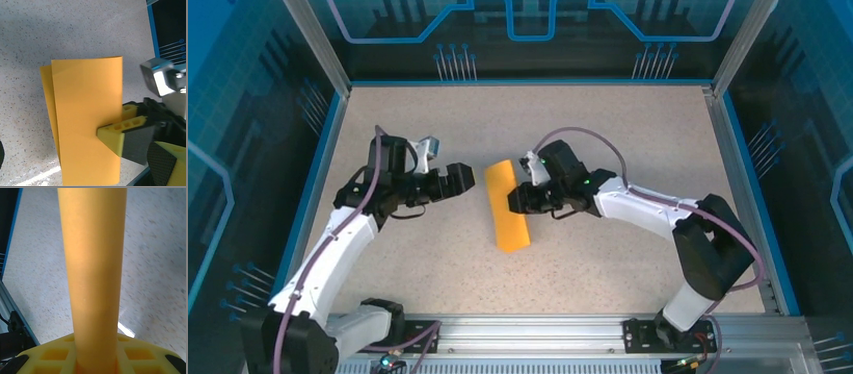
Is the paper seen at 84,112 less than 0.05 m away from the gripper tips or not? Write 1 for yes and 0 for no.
0

